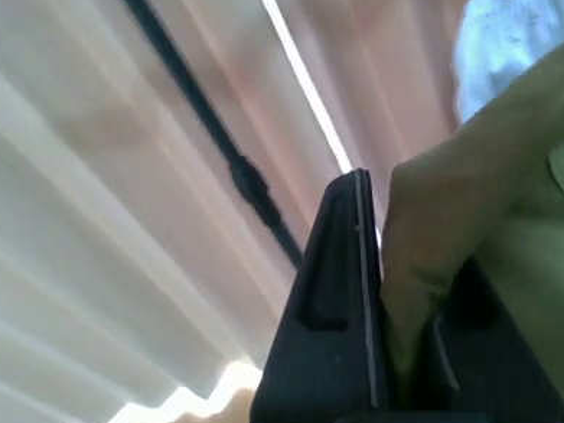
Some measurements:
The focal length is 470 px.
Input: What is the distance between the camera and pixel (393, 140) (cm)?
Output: approximately 78.5 cm
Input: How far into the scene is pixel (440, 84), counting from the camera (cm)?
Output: approximately 71.5 cm
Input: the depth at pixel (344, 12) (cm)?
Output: approximately 63.3 cm
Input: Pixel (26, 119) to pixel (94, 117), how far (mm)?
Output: approximately 87 mm
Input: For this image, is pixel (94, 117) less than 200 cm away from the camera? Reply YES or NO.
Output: YES
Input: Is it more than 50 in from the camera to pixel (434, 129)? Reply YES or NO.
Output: NO
